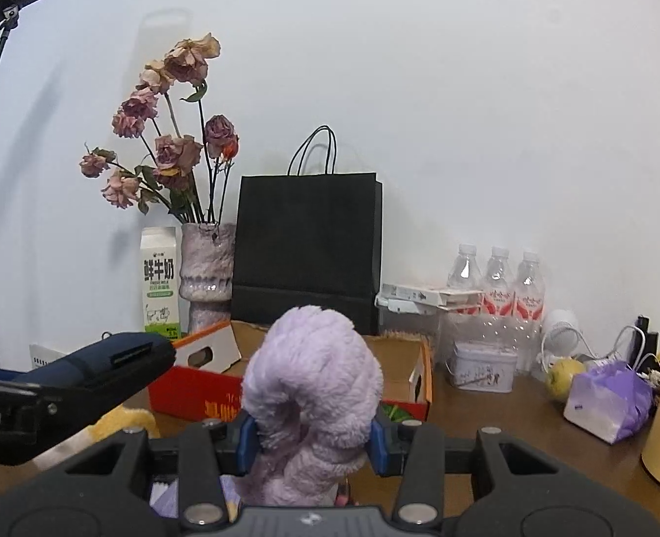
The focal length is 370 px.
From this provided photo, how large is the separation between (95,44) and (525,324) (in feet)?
4.665

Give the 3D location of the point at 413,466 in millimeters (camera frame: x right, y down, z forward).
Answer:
(19, 42, 69)

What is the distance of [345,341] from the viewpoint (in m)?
0.115

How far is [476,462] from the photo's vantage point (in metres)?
0.078

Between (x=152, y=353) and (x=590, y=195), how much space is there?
751mm

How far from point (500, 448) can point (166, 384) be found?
389 mm

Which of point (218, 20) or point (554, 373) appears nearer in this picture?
point (554, 373)

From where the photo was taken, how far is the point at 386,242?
2.235ft

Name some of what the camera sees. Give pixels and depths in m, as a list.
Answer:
- small tin (482, 373): 0.513 m
- purple pouch (606, 399): 0.347 m
- fluffy purple towel roll (311, 378): 0.104 m
- case (114, 364): 0.166 m

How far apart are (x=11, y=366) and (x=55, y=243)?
679 millimetres

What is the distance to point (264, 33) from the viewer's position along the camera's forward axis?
2.343 ft

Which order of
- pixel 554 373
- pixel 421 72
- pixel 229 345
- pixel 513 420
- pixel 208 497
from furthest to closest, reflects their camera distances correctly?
1. pixel 421 72
2. pixel 229 345
3. pixel 554 373
4. pixel 513 420
5. pixel 208 497

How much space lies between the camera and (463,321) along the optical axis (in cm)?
60.2

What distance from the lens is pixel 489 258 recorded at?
634 millimetres

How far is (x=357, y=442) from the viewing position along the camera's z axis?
108mm

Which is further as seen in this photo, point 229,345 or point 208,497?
point 229,345

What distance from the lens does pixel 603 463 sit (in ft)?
0.937

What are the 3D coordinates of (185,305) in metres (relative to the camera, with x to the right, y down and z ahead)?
(-0.294, 0.069, 0.699)
